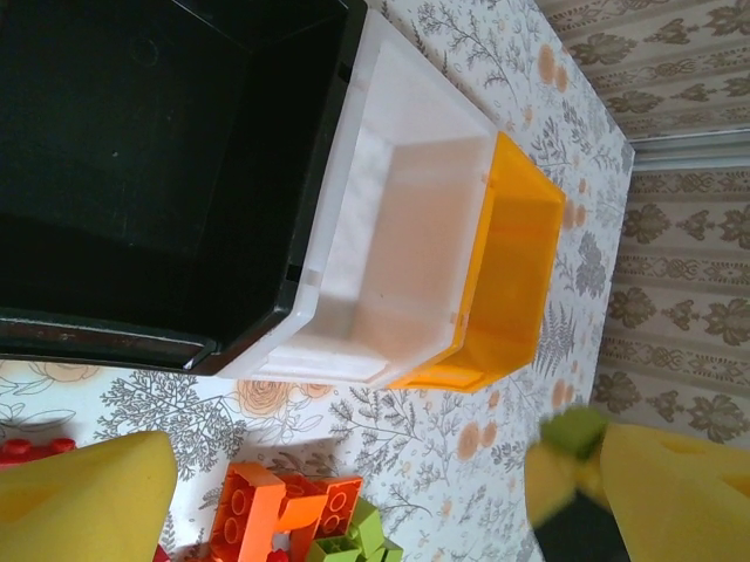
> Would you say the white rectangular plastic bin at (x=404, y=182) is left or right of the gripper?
right
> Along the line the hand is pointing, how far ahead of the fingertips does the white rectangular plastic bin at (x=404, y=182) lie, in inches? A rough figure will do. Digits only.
10
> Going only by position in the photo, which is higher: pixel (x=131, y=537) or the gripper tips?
the gripper tips
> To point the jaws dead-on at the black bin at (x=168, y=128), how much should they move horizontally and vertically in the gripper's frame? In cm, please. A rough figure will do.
10 left; 4 up
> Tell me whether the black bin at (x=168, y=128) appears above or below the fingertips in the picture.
above
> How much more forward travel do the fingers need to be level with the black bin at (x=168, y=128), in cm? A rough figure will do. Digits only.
16
